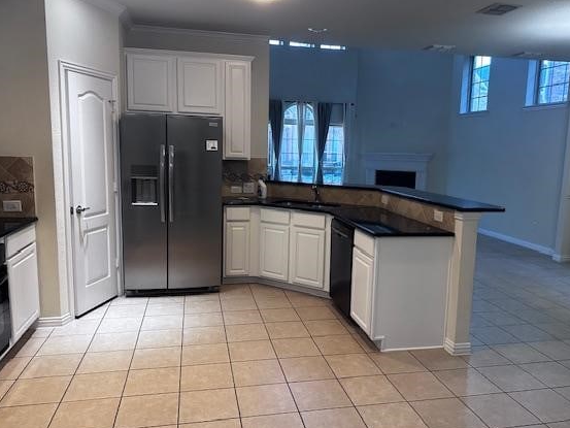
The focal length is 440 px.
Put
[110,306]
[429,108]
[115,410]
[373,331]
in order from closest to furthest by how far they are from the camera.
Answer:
[115,410] < [373,331] < [110,306] < [429,108]

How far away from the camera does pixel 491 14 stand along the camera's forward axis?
3920 mm

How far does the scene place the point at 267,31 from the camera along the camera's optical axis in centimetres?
475

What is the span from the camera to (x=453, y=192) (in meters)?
9.47

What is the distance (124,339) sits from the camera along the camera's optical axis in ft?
11.1

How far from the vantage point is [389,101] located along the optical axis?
31.9 feet

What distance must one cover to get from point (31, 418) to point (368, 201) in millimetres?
3335

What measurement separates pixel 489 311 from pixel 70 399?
138 inches

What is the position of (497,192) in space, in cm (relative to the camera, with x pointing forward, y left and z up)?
(789, -381, 39)

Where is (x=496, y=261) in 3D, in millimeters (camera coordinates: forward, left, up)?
(6102, -2926, -656)

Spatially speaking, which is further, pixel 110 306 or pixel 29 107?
pixel 110 306

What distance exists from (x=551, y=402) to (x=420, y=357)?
2.74 ft

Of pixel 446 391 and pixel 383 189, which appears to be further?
pixel 383 189

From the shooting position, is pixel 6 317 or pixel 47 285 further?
pixel 47 285

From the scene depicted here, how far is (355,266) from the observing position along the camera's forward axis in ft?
11.6

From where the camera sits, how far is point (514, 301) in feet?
14.6

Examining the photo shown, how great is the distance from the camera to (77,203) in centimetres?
369

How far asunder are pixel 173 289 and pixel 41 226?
137 centimetres

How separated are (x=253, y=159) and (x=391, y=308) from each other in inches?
102

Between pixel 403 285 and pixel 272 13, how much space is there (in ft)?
8.91

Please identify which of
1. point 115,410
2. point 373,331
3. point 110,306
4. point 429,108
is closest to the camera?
point 115,410

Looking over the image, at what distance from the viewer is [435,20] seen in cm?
416

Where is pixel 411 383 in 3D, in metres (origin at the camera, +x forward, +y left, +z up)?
(2.82, -0.81, -1.08)
